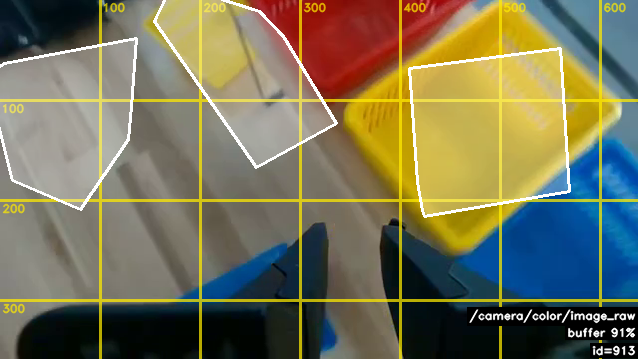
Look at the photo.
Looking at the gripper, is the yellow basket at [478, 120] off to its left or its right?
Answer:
Right.
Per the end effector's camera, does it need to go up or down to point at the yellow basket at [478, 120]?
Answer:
Up.
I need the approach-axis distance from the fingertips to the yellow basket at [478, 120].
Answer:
16.9 cm.
